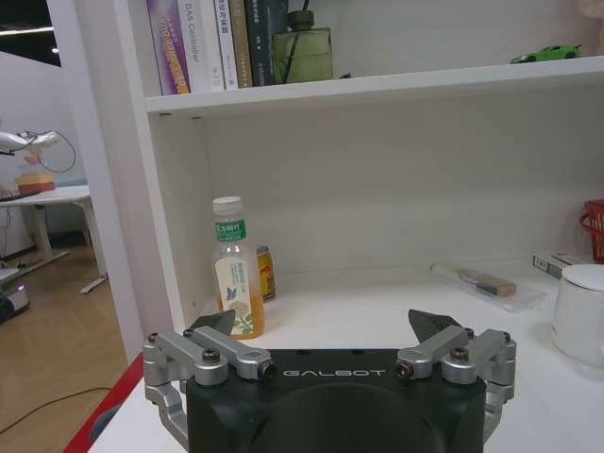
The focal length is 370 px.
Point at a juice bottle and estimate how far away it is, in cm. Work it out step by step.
Location: (237, 284)
Edges: (225, 198), (246, 339)
Size in the image = √((246 - 225)² + (339 - 198)²) = 143 px
Real size ≈ 20.4 cm
Depth = focal length · real size / size in the image = 370 · 20.4 / 143 = 52.8 cm
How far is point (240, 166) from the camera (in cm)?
73.5
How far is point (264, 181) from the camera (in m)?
0.741
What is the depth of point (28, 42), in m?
4.237
